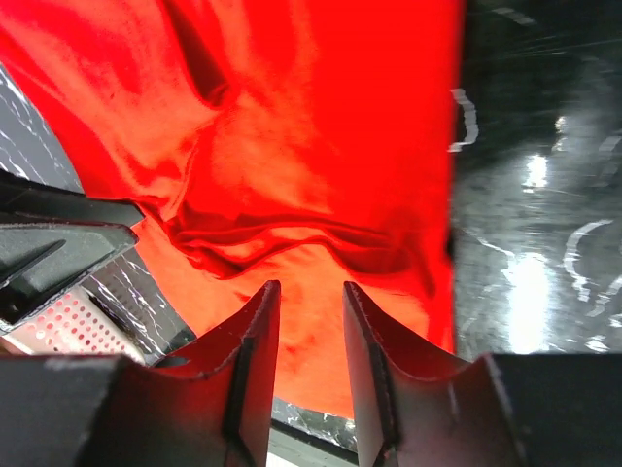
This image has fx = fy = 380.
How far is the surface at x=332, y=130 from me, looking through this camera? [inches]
5.3

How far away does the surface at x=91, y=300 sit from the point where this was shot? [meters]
0.474

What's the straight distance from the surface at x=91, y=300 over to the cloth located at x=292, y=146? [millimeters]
441

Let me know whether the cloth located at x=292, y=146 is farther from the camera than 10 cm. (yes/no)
yes

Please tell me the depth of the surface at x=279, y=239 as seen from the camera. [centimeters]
18.2

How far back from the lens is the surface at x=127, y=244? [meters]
0.219

